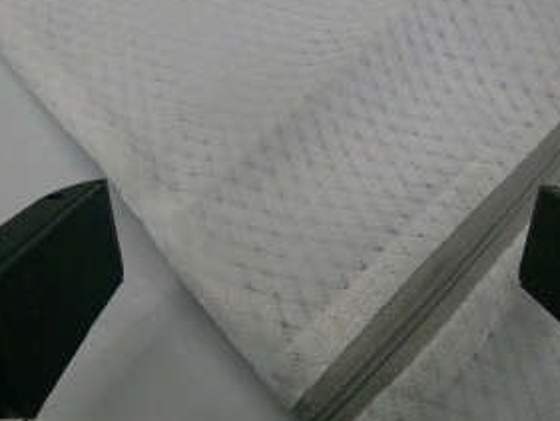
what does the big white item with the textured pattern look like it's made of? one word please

fabric

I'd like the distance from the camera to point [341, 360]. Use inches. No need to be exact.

4 inches

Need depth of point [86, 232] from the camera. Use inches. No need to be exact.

3 inches

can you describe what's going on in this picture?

a white mesh-like item with a grey zipper running diagonally near one edge is lying on a plain pale surface. two dark gripper fingers poke in from the left and right sides of the view, and neither seems to be holding anything.

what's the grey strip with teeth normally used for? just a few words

opening and closing the item

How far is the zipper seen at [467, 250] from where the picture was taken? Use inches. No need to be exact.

5 inches

